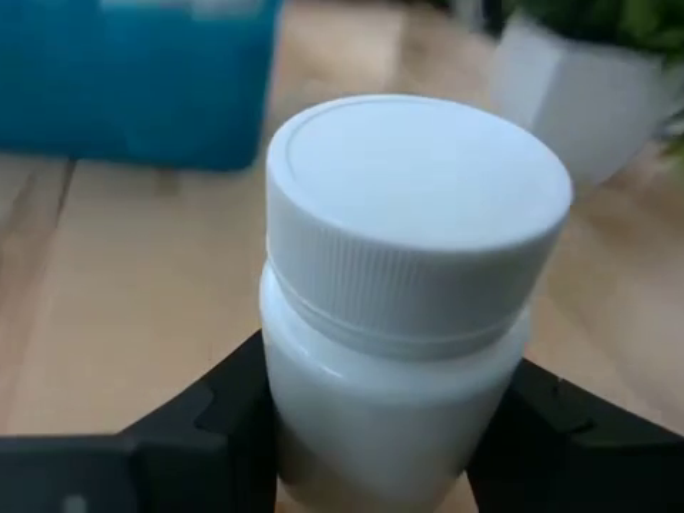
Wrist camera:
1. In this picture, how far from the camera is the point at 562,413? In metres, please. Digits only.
0.065
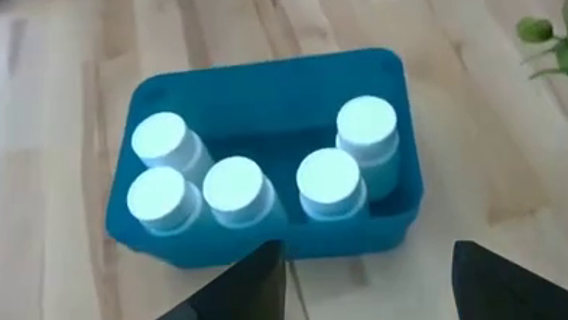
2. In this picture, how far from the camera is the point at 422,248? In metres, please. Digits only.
0.298
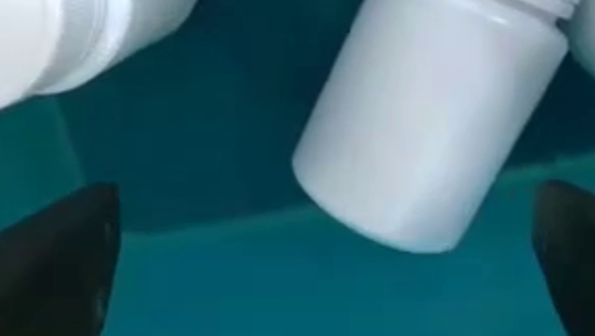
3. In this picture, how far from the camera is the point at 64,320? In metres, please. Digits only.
0.085
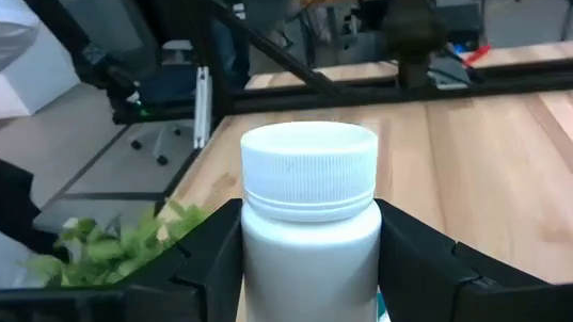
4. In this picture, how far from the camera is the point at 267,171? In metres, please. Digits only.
0.077
